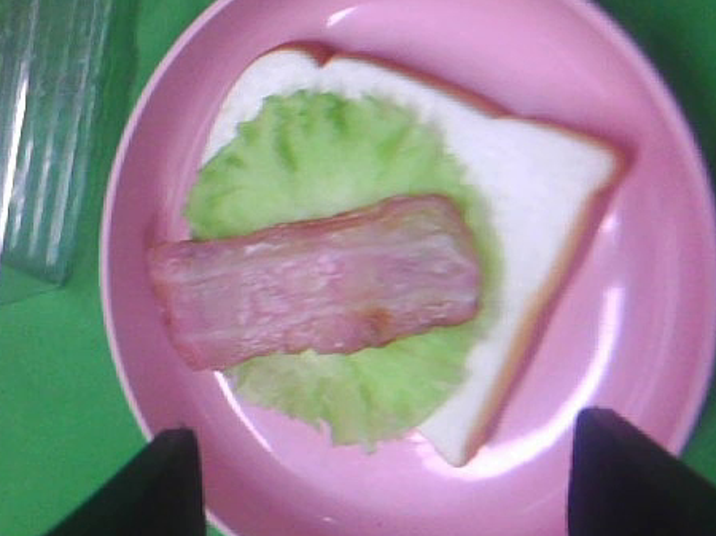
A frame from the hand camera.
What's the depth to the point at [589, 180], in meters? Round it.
around 0.22 m
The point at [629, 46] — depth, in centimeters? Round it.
around 20 cm
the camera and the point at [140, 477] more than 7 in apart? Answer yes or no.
no
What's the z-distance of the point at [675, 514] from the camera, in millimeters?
around 87 mm
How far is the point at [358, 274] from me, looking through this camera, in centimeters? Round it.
around 25 cm
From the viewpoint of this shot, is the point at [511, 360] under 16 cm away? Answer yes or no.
no
